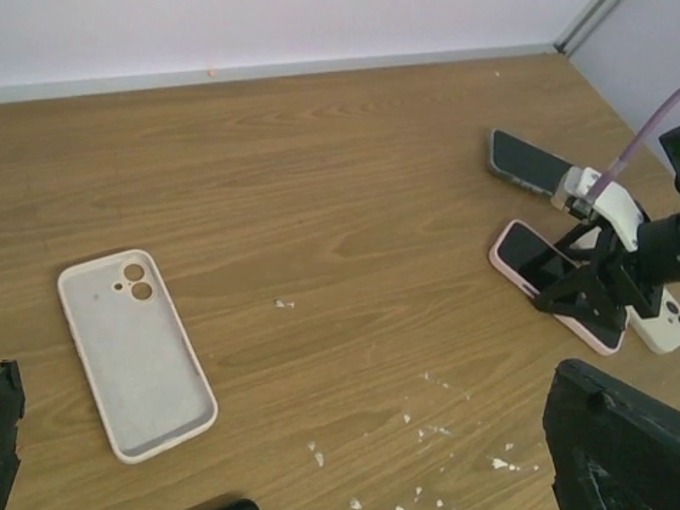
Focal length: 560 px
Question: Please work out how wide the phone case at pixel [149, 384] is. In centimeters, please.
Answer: 7.5 cm

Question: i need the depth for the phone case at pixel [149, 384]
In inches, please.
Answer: 15.8 in

